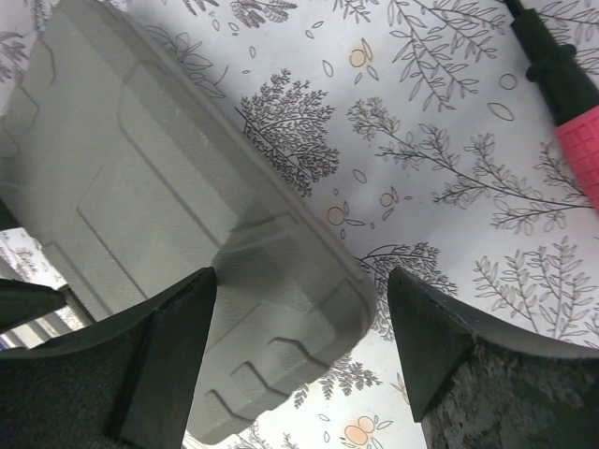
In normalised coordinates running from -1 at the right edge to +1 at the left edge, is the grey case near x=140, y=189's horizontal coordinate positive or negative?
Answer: Positive
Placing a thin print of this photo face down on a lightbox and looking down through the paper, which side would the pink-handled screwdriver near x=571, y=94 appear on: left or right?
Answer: Left
